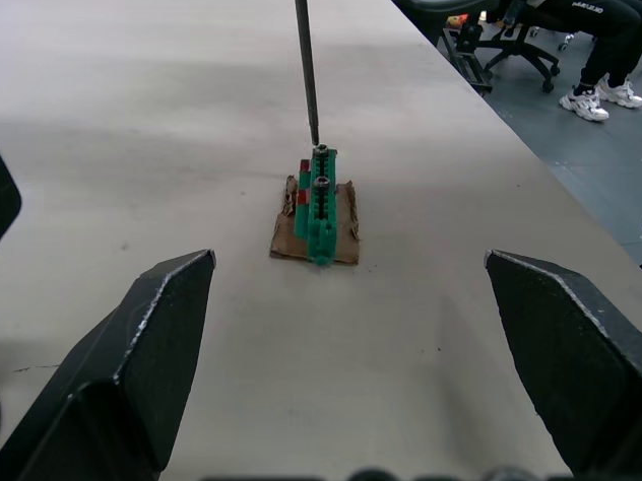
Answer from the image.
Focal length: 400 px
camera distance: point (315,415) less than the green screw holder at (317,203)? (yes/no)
Yes.
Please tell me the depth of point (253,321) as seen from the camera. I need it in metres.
Somewhere near 0.111 metres.
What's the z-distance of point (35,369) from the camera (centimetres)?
Depth: 9.6 centimetres.
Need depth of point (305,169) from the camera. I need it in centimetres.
Its depth is about 15.0 centimetres.
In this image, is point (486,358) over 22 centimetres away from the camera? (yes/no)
No.
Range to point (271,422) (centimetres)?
Somewhere near 9.0 centimetres.
